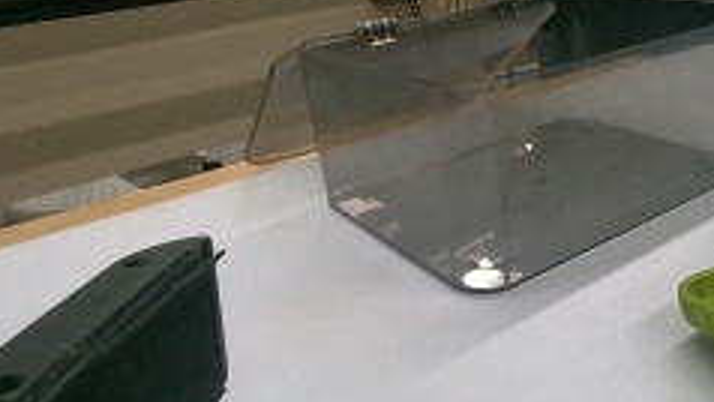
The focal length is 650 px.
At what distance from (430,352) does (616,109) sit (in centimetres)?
14.2

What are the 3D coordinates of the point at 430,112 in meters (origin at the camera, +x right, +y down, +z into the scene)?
(0.031, -0.037, 0.269)

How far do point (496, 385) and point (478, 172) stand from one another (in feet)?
0.289

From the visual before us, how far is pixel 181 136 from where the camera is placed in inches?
60.62

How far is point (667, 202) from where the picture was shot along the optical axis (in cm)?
33.5

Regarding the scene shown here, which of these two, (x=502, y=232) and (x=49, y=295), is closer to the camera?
(x=502, y=232)

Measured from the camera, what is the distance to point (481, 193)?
0.902ft

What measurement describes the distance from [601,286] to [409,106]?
0.392 feet

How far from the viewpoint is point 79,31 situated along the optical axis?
54.36 inches

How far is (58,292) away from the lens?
363 mm

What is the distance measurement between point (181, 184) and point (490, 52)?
252 millimetres

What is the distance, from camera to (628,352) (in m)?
0.240

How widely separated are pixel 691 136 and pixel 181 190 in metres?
0.358

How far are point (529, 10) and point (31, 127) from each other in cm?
120.0

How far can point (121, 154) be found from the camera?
58.74 inches

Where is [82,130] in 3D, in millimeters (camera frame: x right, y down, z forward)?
(-549, -143, 1440)

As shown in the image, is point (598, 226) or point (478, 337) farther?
point (598, 226)

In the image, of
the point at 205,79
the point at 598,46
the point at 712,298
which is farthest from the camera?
the point at 205,79

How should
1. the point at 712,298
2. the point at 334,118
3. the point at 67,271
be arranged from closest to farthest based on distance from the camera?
the point at 712,298, the point at 334,118, the point at 67,271

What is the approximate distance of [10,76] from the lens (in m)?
1.351

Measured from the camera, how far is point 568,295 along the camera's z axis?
28.3cm

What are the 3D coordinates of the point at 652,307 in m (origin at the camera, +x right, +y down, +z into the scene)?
(0.128, 0.046, 0.264)

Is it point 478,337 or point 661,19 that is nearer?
point 478,337
